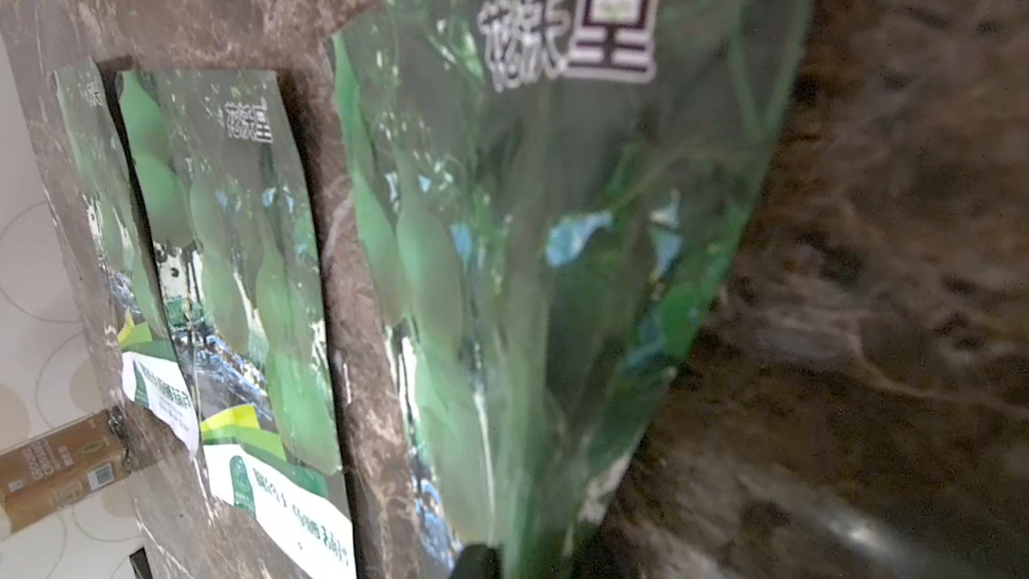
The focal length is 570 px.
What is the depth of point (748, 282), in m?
0.08
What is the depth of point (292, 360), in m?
0.18
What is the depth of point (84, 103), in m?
0.27
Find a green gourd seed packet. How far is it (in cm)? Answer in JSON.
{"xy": [207, 124], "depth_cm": 18.2}
